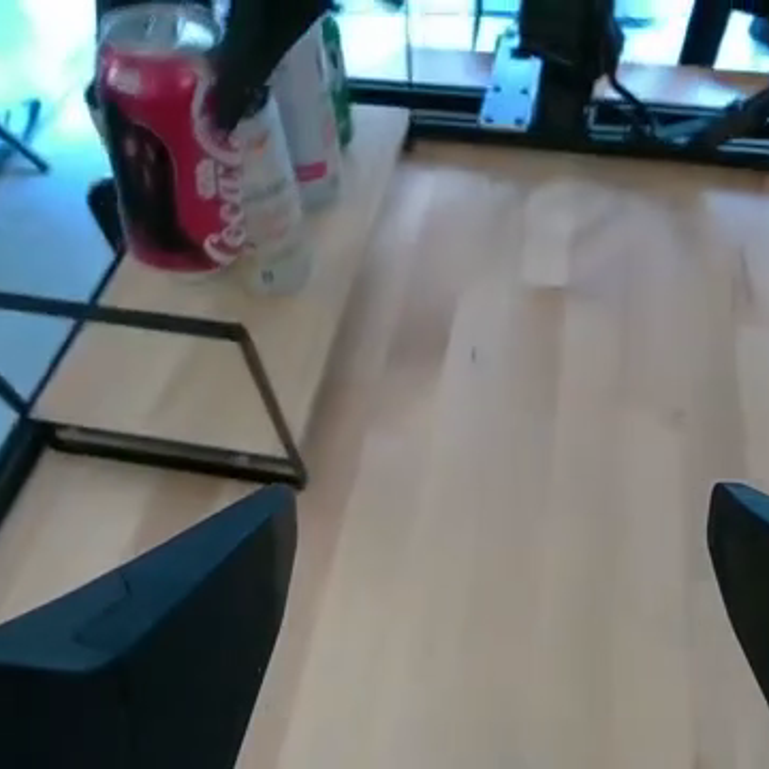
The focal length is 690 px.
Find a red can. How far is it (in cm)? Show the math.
Location: (176, 159)
Endpoints: (109, 151), (219, 132)
Size in pixels = √((219 - 109)² + (151 - 132)²) = 112 px
Actual size ≈ 5.5 cm
Depth = focal length × actual size / size in pixels = 690 × 5.5 / 112 = 33.9 cm
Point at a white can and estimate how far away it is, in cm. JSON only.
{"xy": [300, 82], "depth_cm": 50.6}
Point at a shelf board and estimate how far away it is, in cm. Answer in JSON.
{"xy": [142, 383], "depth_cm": 50.4}
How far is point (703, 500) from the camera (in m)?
0.485
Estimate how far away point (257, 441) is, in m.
0.474
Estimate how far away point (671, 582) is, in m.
0.454
